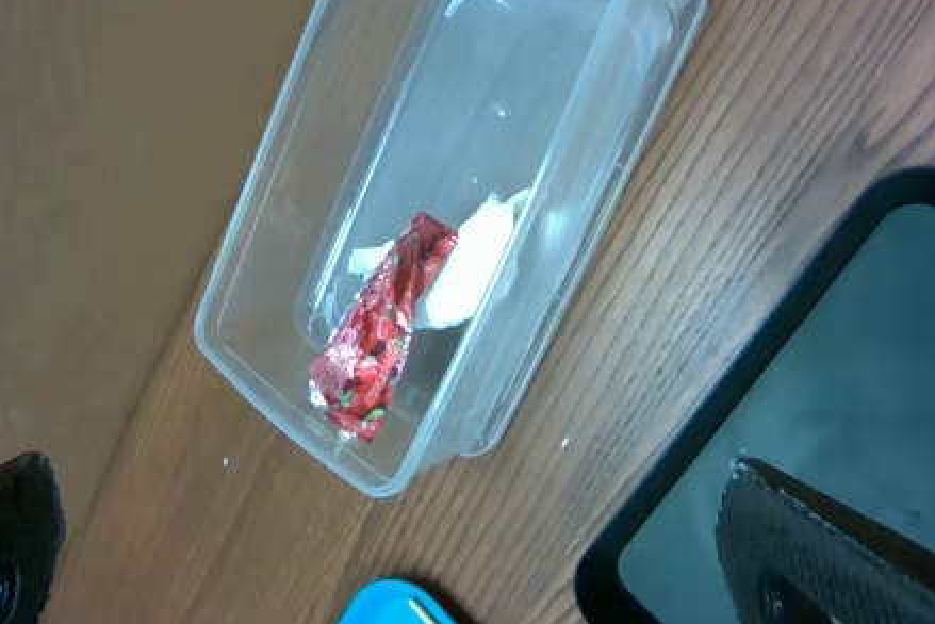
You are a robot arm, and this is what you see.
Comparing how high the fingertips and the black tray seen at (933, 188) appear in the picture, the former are lower.
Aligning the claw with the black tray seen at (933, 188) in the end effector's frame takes 246 millimetres right and 36 millimetres down.
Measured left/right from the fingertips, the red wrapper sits 19 millimetres left.
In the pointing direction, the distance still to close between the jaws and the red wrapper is 269 millimetres.
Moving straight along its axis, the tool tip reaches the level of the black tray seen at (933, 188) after 221 millimetres.
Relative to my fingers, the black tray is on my right.
